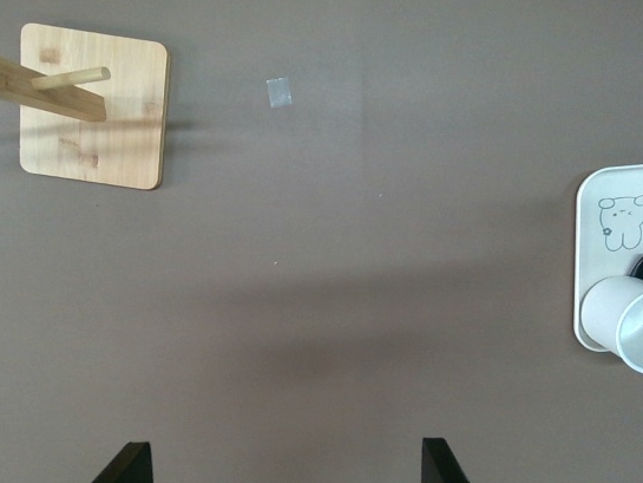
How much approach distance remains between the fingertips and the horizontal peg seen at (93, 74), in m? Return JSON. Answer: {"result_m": 0.21}
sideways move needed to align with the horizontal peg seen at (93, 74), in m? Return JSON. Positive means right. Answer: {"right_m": -0.17}
